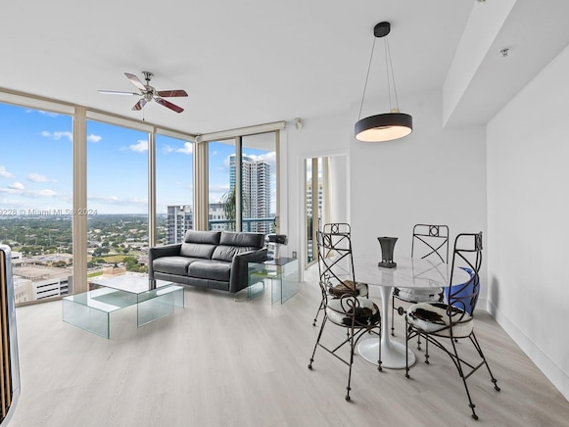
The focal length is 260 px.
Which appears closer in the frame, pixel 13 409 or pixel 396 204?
pixel 13 409

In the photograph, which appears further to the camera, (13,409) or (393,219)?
(393,219)

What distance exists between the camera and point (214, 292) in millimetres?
3981

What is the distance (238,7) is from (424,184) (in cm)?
286

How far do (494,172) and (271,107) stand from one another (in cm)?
302

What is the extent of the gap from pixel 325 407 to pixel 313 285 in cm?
273

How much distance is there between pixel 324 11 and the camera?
209 centimetres

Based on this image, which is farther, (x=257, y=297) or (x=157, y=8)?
(x=257, y=297)

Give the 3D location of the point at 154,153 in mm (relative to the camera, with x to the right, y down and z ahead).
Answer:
(-2437, -1127, 4952)

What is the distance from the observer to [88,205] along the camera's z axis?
4.13 metres

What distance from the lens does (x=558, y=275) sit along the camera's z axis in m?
1.84

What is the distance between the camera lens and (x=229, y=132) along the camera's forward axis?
5271 millimetres

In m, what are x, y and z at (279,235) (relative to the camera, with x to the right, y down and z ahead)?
(-0.08, 0.39, 4.63)

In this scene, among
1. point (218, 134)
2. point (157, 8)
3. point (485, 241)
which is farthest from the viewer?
point (218, 134)

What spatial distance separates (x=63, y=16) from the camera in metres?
2.14

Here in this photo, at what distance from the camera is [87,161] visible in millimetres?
4114

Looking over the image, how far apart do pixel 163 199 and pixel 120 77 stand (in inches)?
96.7

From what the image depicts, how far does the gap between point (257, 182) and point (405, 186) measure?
2.83 metres

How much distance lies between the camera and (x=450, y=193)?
3.32 m

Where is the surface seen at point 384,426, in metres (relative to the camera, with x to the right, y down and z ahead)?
(0.57, 1.21, 1.50)

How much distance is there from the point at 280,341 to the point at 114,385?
1314 mm

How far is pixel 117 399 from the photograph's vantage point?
1.74 m

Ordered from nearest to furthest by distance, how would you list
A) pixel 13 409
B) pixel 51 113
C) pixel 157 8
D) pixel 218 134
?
pixel 13 409
pixel 157 8
pixel 51 113
pixel 218 134
